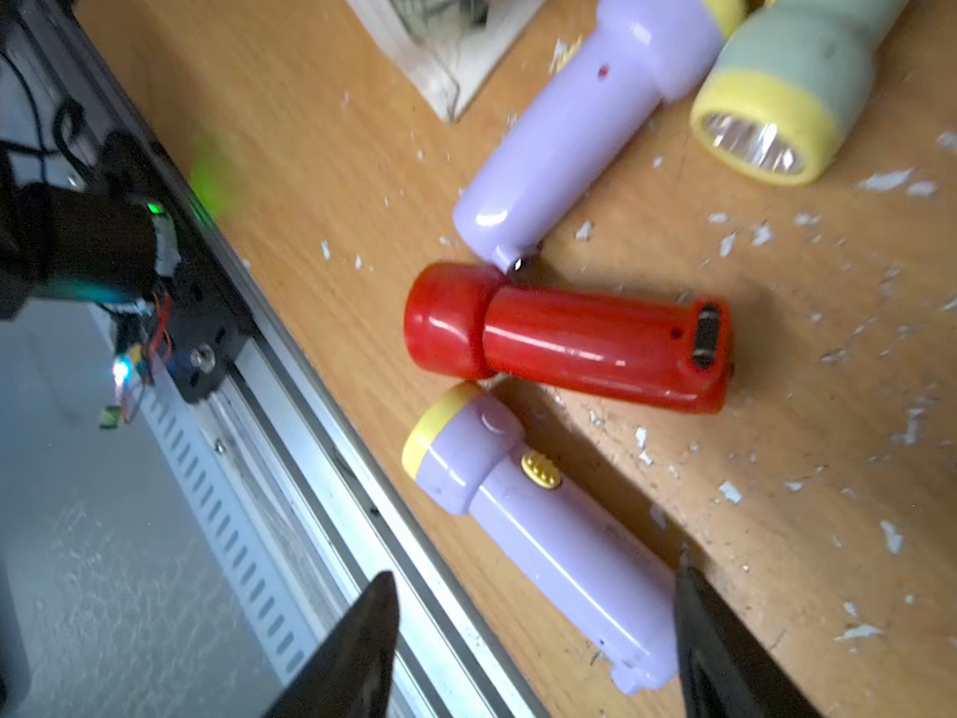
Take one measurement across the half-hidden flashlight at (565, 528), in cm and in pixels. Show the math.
Real size: about 3.5 cm
Edges: (522, 571), (593, 501)
Size in pixels = sqrt((593 - 522)^2 + (571 - 501)^2) = 100 px
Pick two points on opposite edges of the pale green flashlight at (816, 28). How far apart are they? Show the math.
Real size: about 3.4 cm
Edges: (766, 0), (872, 60)
Size in pixels = sqrt((872 - 766)^2 + (60 - 0)^2) = 122 px
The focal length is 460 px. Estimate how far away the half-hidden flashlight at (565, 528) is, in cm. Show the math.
Distance = focal length * real size / size in pixels = 460 * 3.5 / 100 = 16.1 cm
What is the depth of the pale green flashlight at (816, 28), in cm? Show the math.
Distance = focal length * real size / size in pixels = 460 * 3.4 / 122 = 12.8 cm
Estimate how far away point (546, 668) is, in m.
0.20
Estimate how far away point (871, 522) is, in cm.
15.3
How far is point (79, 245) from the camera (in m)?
0.25
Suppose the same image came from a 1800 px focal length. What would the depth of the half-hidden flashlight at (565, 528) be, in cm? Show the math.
Distance = focal length * real size / size in pixels = 1800 * 3.5 / 100 = 63.0 cm
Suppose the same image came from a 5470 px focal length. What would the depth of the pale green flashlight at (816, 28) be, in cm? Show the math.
Distance = focal length * real size / size in pixels = 5470 * 3.4 / 122 = 152.4 cm
